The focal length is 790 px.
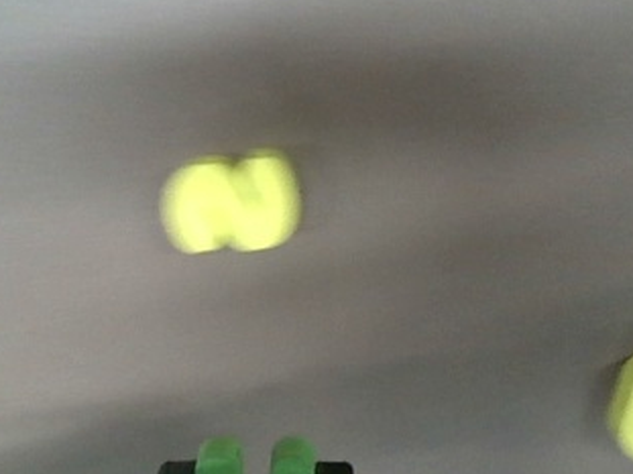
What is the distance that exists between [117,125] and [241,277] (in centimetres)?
4.2

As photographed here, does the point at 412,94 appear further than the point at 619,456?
No

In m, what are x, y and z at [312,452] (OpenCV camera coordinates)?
(-0.001, 0.043, 0.158)

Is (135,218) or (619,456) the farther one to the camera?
(619,456)

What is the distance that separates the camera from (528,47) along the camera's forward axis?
0.161m

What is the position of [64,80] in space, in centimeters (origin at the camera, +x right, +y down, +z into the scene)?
(-5.1, -3.2, 15.8)

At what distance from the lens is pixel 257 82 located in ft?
0.527

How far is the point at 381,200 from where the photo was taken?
17.1 cm

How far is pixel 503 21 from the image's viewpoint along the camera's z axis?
0.522 feet

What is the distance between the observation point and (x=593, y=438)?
0.637 ft

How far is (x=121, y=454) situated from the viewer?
0.619 feet

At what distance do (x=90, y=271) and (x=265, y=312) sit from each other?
0.040 metres

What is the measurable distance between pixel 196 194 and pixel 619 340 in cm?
10.4

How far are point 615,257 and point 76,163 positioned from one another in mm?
120

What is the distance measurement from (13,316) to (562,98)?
0.422ft

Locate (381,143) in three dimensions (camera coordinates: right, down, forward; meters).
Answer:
(0.014, -0.020, 0.166)

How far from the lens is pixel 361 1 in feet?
0.513

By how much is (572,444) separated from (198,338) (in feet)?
0.311

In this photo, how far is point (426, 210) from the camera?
0.172 meters

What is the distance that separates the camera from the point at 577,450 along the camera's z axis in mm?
195
